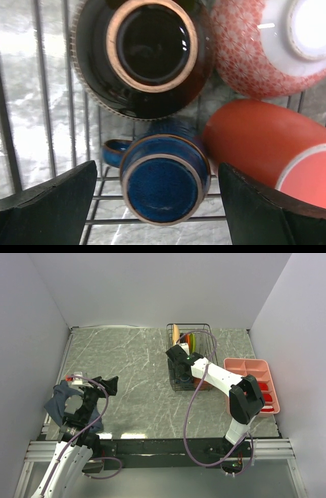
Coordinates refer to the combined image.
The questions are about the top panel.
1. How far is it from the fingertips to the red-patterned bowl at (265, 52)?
approx 4.4 inches
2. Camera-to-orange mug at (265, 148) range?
Estimated at 5.4 inches.
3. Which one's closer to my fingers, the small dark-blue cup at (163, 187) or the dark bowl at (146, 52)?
The small dark-blue cup.
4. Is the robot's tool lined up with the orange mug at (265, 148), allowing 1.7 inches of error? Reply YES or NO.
NO
